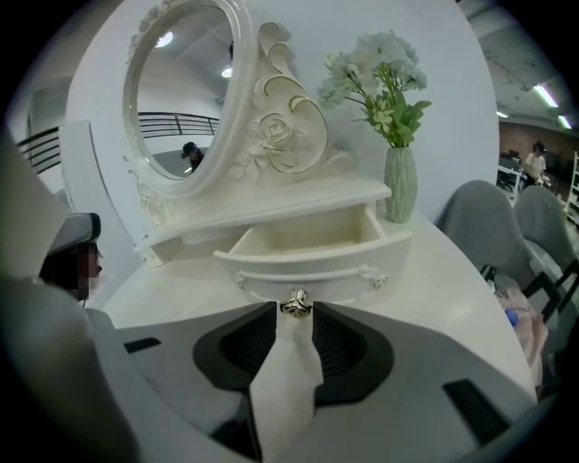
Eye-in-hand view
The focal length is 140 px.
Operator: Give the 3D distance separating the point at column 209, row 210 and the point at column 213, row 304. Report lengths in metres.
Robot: Straight line: 0.212 m.
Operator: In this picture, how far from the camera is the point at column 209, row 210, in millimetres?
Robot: Approximately 291 mm.
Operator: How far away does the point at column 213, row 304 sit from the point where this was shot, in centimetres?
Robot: Close to 17.3 cm.
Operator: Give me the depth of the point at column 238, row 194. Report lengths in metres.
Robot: The point at column 238, row 194 sits about 0.288 m away.
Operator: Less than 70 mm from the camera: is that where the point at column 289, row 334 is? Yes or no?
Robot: No
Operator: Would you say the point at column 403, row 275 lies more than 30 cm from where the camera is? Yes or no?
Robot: No
